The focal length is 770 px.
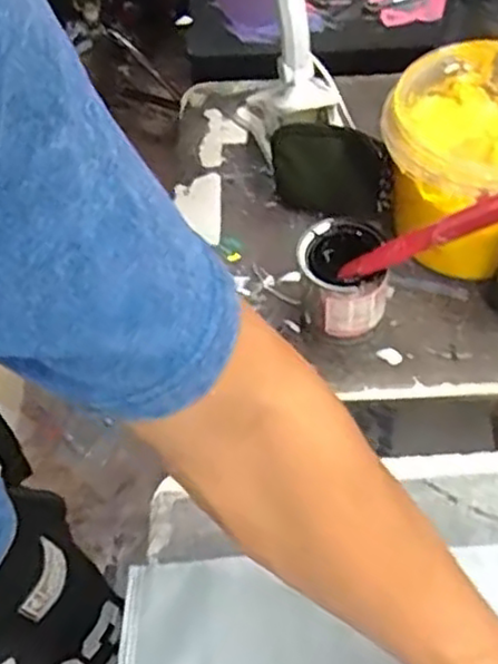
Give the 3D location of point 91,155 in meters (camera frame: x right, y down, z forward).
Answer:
(-0.057, -0.064, 0.278)

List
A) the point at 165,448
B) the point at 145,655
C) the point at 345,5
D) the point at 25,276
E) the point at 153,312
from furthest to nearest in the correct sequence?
the point at 345,5 > the point at 145,655 > the point at 165,448 > the point at 153,312 > the point at 25,276

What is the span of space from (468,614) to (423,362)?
0.255m

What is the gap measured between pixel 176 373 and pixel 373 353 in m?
0.348

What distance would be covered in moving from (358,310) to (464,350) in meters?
0.096

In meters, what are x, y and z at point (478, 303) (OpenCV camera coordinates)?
(0.199, -0.024, 0.654)

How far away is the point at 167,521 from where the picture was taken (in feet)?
1.872

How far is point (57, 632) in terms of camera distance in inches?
26.25

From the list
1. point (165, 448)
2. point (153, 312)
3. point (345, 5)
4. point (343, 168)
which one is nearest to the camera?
point (153, 312)

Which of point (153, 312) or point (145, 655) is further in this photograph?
point (145, 655)

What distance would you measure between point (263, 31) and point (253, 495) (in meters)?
0.651

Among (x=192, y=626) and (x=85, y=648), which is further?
(x=85, y=648)

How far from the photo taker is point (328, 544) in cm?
38.9

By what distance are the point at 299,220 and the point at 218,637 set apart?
0.385 metres

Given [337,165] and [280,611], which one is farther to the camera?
[337,165]

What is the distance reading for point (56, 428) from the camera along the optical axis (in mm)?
1427

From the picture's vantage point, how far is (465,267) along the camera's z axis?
2.153 ft

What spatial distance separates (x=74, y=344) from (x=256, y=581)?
299 millimetres

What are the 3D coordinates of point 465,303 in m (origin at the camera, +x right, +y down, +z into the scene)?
(0.188, -0.025, 0.657)

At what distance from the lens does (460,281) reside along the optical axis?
0.664 meters

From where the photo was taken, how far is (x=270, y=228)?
29.42 inches

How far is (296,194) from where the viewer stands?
744 millimetres

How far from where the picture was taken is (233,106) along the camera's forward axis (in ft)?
2.704
